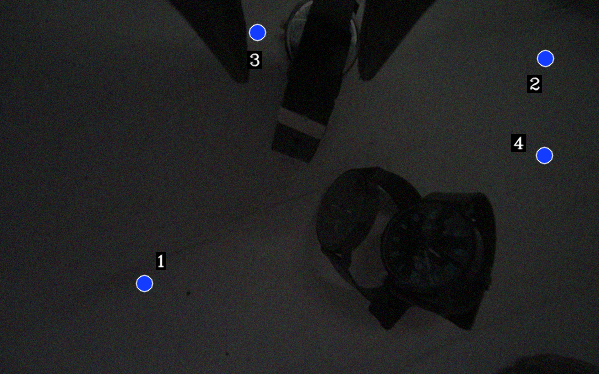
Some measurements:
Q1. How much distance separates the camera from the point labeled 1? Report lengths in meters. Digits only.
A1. 0.129

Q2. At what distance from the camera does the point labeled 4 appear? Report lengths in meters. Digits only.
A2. 0.133

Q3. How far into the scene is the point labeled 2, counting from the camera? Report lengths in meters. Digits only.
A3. 0.128

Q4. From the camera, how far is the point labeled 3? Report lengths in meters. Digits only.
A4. 0.121

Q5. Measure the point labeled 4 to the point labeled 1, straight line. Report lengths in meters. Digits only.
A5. 0.258

